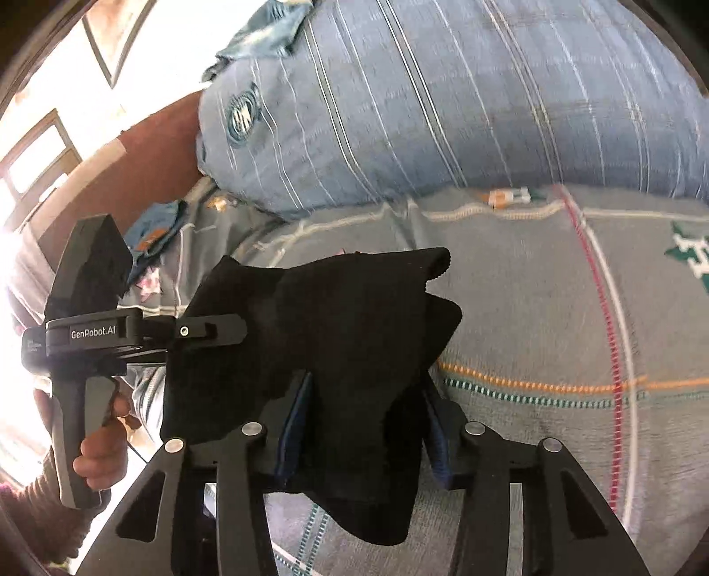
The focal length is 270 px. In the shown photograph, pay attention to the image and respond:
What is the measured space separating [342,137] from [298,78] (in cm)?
15.1

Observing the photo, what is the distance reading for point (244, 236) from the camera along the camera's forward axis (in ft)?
1.718

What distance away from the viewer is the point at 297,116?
413mm

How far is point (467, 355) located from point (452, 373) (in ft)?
0.053

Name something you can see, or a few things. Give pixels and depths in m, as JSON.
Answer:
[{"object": "big blue striped pillow", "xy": [443, 96], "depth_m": 0.295}]

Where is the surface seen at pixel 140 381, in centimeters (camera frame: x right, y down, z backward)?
(-38.0, 15.8, -35.0)

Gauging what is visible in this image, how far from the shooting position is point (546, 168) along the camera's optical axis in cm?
27.6

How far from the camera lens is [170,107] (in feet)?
1.729

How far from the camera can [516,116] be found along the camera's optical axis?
0.258 meters

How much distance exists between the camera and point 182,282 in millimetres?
438

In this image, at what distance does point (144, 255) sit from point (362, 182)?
0.459m

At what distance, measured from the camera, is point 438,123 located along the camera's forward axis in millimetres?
320

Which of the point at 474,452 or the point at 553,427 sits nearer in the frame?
the point at 474,452

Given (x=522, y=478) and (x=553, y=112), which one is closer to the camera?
(x=522, y=478)

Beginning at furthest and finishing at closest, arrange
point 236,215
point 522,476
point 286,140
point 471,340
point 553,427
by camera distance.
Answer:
point 236,215
point 286,140
point 471,340
point 553,427
point 522,476

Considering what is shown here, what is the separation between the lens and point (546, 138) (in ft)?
0.824

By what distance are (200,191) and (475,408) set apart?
721 millimetres

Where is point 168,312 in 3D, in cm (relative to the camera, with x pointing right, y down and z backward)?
(-33.8, 4.0, -41.0)
